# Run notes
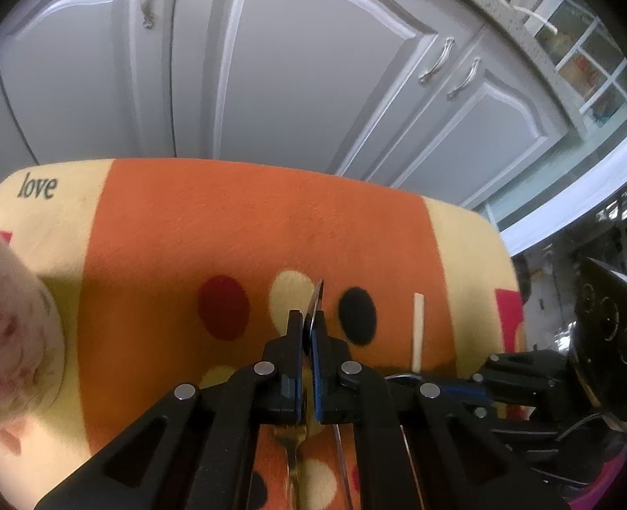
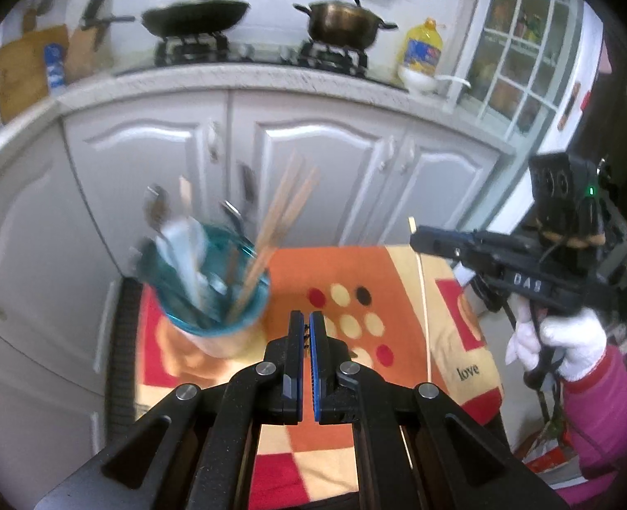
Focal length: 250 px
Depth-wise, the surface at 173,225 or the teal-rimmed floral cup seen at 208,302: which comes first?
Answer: The surface at 173,225.
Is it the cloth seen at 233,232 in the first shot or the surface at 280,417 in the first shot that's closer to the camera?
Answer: The surface at 280,417 in the first shot.
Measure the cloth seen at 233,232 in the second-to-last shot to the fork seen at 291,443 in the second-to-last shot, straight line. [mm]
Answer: 126 millimeters.
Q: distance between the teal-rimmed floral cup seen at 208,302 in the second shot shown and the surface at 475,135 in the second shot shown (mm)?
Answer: 807 millimeters.
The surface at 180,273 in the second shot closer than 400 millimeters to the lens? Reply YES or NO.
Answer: YES.
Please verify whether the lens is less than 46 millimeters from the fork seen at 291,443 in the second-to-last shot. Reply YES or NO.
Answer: NO.
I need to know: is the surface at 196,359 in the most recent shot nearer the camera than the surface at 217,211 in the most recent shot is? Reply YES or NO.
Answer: YES.
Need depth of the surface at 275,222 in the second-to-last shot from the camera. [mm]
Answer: 160 millimeters.
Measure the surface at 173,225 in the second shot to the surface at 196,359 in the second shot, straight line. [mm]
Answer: 180 millimeters.
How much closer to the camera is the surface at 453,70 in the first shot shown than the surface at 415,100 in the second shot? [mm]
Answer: 195 millimeters.
